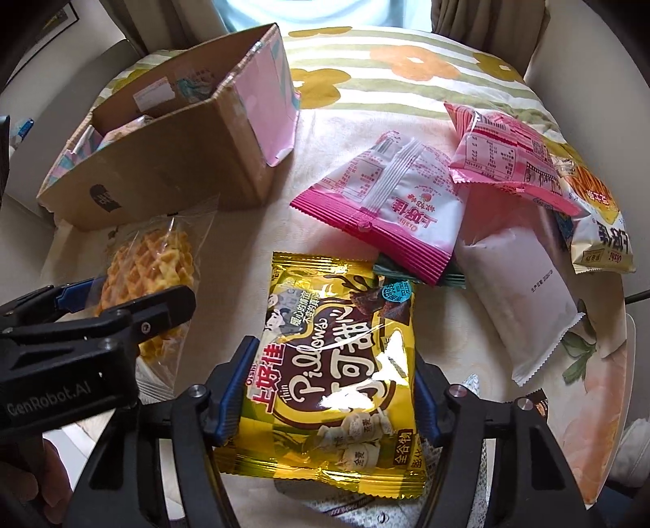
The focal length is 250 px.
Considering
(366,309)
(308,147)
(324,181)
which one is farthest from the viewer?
(308,147)

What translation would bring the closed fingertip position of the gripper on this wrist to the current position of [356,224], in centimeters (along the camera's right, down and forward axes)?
(1.6, -6.7, 1.2)

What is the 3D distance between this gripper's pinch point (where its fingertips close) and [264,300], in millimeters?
56

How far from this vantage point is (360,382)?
0.085 meters

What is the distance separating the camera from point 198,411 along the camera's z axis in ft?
0.212

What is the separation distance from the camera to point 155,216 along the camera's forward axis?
0.193m

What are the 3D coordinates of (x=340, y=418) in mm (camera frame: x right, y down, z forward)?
(5, 49, 76)

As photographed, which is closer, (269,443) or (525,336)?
(269,443)

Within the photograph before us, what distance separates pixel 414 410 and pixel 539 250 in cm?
13.2

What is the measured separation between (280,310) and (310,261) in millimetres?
39

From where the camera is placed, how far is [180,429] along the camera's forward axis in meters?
0.053

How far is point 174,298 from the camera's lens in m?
0.099

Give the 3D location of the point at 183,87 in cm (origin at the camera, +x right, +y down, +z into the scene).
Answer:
(-16.9, -22.5, 19.5)

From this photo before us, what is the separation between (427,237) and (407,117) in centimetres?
15.3

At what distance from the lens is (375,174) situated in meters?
0.152

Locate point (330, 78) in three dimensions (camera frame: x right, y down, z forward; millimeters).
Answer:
(9, -528, 509)

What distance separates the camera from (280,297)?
0.382ft

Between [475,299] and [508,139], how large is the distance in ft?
0.399

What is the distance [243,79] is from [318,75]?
1.973 ft

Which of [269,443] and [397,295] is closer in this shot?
[269,443]

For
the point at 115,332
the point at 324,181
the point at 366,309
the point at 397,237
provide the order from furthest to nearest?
the point at 324,181 > the point at 397,237 > the point at 366,309 > the point at 115,332

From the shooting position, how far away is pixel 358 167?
0.512 ft

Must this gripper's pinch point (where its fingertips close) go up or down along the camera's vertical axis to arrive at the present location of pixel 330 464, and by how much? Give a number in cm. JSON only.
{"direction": "down", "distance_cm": 3.0}

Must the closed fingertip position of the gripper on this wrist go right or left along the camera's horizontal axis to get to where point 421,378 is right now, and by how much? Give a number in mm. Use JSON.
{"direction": "right", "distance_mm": 35}

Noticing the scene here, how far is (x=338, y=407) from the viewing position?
0.258ft

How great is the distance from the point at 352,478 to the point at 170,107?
38.3 cm

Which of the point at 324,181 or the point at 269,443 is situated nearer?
the point at 269,443
